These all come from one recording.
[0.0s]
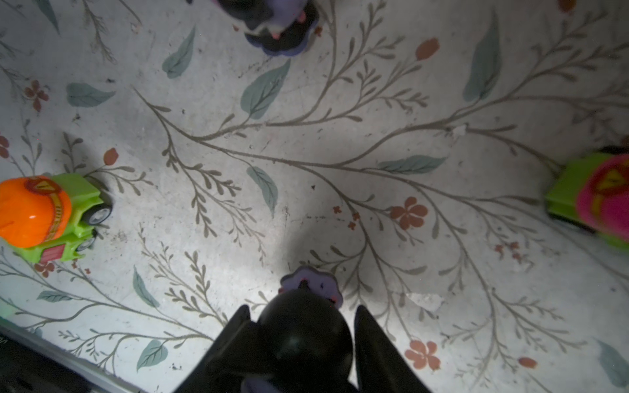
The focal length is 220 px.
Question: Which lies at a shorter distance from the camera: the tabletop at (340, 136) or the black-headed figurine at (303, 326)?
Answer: The black-headed figurine.

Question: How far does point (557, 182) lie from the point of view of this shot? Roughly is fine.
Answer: 9 centimeters.

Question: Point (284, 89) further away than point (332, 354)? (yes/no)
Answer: Yes.

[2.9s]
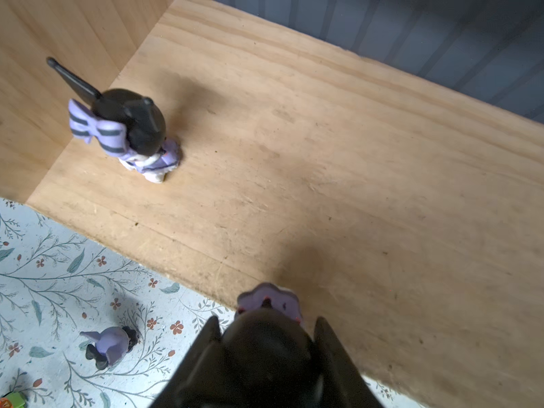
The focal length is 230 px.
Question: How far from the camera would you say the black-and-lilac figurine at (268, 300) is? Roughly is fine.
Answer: 10 centimeters.

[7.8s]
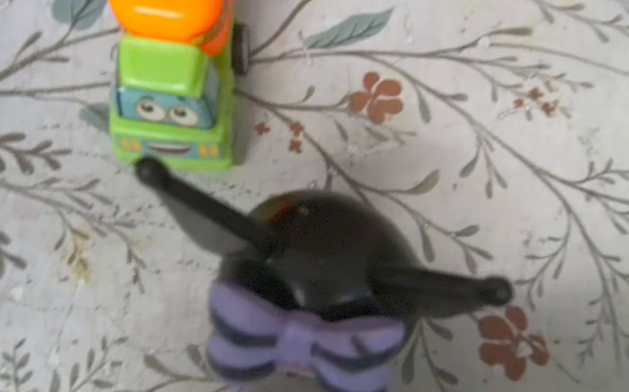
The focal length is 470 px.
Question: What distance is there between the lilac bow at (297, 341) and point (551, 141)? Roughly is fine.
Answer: 11 centimeters.

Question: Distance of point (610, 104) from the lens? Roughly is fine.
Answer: 14 centimeters.

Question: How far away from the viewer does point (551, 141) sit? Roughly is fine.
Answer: 14 centimeters.

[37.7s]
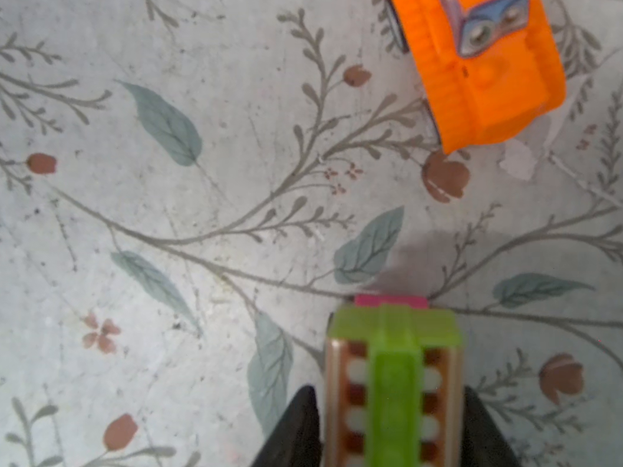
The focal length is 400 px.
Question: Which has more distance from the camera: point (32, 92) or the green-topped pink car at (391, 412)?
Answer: Point (32, 92).

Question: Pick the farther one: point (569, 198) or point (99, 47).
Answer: Point (99, 47).

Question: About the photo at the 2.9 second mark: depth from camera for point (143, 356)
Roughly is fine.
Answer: 31 centimeters.

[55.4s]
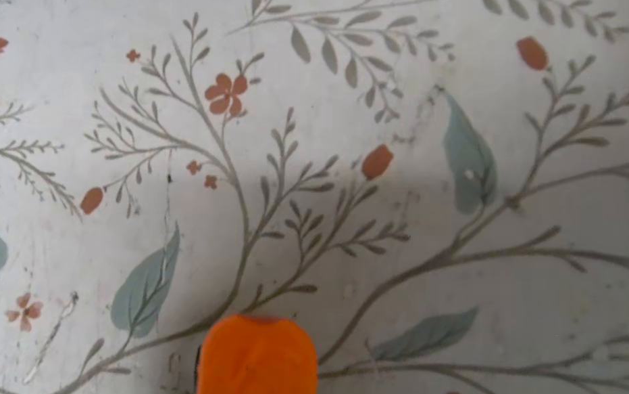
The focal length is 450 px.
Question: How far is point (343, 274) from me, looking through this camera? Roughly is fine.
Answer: 13 centimeters.

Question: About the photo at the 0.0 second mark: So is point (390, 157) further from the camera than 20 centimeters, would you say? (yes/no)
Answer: No.

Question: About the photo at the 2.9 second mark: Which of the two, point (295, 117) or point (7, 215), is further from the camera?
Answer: Point (7, 215).

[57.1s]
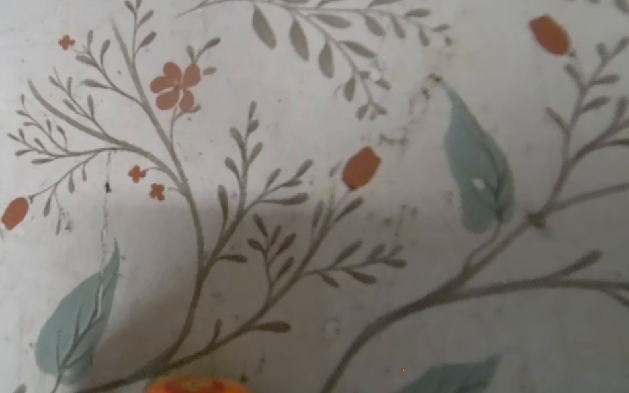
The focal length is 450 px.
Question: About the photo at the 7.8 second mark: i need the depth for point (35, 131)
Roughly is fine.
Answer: 14 centimeters.

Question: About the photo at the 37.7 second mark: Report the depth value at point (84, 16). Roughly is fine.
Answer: 11 centimeters.

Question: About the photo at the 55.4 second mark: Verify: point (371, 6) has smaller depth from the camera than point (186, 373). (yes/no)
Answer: No.

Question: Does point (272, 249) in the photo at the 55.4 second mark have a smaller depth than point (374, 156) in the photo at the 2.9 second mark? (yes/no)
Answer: Yes.

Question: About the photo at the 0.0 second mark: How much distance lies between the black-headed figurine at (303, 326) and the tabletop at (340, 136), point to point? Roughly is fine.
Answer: 8 centimeters.

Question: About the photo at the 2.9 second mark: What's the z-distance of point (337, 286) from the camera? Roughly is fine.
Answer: 14 centimeters.

